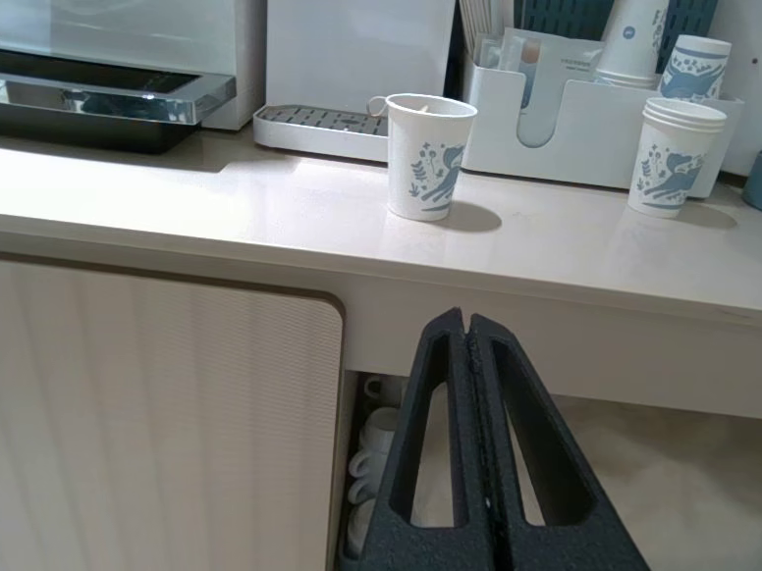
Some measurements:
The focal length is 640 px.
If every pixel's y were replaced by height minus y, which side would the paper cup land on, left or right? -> right
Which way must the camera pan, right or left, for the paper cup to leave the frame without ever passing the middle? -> left
